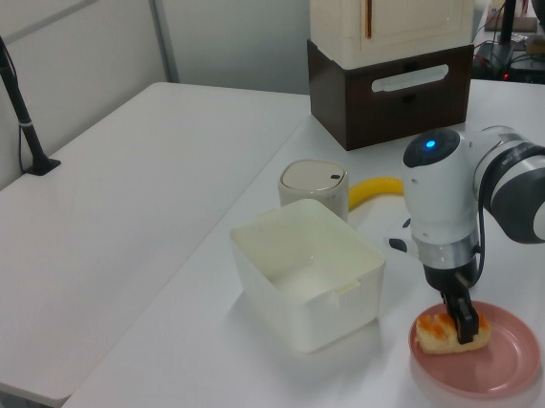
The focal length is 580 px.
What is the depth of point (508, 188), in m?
0.670
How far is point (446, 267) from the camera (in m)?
0.780
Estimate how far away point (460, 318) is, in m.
0.818
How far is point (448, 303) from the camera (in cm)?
85.5
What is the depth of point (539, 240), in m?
0.670
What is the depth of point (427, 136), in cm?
71.7
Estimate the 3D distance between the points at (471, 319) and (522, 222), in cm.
20.6
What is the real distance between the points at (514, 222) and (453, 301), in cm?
20.1
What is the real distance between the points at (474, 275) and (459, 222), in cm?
11.7
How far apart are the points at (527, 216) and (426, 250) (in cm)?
15.6
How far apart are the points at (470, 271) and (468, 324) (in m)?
0.077
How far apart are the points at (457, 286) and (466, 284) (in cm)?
1.3
